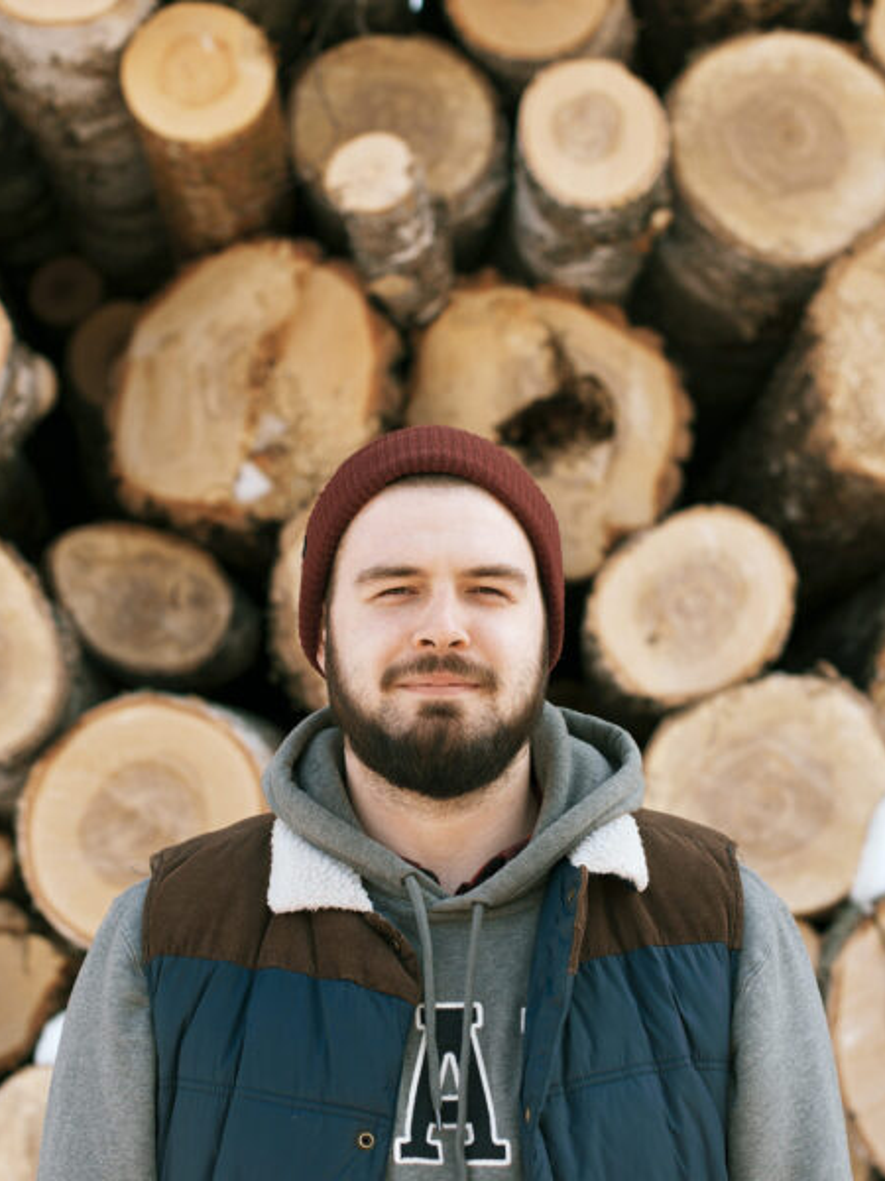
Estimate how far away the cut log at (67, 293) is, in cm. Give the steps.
Edges: (37, 320), (91, 266)
True span ≈ 23.8 cm
Apparent span = √((91 - 37)² + (320 - 266)²) = 76 px
Focal length ≈ 1120 px
Distance = focal length · true span / apparent span = 1120 · 23.8 / 76 = 350.7 cm
